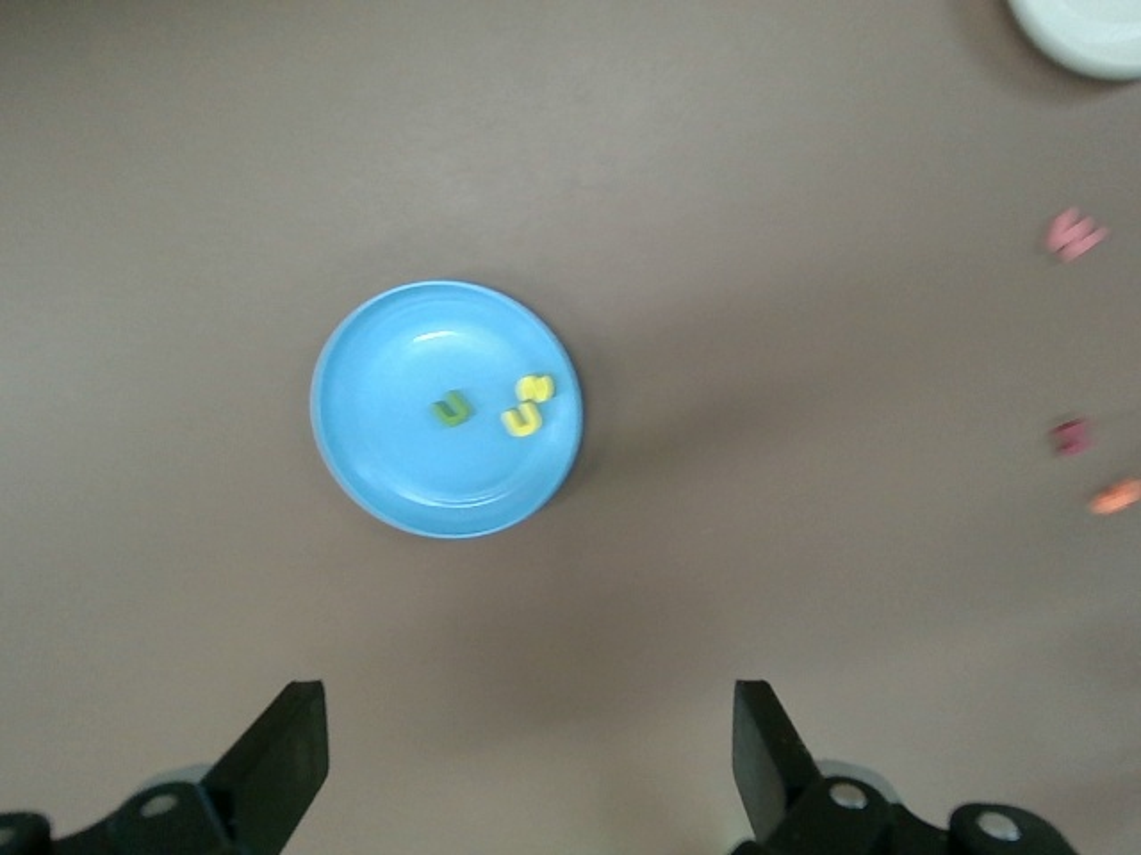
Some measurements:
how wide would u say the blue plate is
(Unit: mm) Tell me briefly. Best guess: 201 millimetres.
